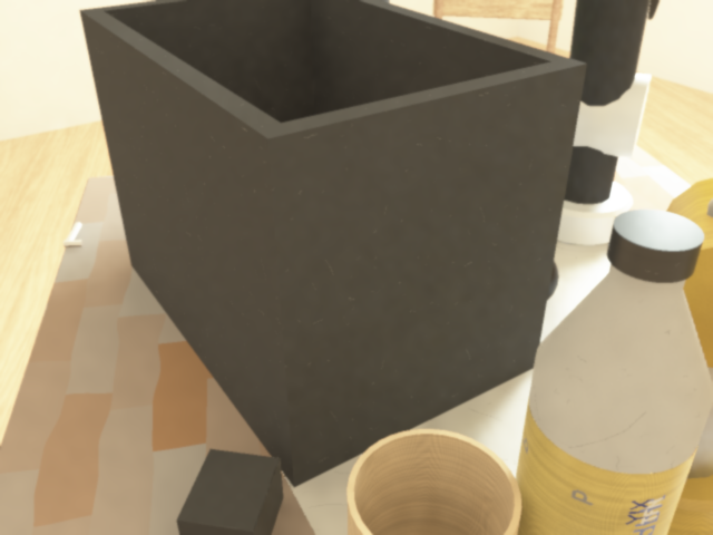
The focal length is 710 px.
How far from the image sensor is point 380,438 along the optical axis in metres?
0.45

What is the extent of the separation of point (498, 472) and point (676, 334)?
11.3cm

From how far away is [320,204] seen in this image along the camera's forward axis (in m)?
0.34

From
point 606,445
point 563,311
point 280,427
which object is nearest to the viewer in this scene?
point 606,445

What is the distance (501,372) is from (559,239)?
0.704 feet

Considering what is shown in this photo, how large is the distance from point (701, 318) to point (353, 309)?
0.17 meters

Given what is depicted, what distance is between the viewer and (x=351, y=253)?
1.190 feet

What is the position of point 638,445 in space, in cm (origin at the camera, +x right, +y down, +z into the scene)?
(10.3, 6.5, 25.8)

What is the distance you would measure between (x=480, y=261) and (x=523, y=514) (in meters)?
0.16

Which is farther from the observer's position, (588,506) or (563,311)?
(563,311)

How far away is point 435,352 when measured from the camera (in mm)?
439

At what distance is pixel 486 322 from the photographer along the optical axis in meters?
0.46

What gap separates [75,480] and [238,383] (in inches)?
4.41

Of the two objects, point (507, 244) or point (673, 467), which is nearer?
point (673, 467)

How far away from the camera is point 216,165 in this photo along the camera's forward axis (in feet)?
1.21

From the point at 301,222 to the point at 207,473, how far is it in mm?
154

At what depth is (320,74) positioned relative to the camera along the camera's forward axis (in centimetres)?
62.4

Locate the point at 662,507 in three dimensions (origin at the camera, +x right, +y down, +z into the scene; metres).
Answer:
(0.121, 0.095, 0.281)

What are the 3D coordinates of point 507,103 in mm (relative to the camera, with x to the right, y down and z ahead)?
(80, -87, 377)

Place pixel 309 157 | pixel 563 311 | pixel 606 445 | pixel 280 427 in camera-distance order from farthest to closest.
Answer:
1. pixel 563 311
2. pixel 280 427
3. pixel 309 157
4. pixel 606 445

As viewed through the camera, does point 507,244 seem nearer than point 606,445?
No

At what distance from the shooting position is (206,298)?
0.46 meters

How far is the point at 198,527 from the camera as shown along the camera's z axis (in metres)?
0.36
